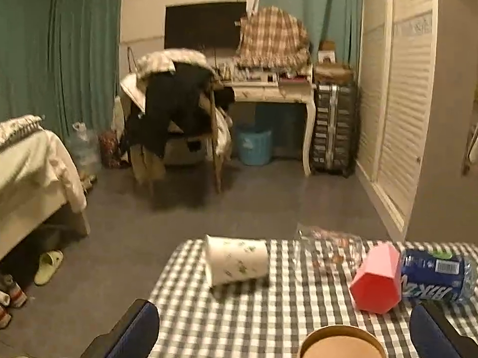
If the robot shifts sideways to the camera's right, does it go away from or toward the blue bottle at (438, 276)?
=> toward
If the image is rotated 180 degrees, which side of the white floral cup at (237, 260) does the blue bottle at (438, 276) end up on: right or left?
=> left
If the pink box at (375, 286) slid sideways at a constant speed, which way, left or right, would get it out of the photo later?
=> left
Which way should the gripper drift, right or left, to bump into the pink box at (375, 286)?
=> right
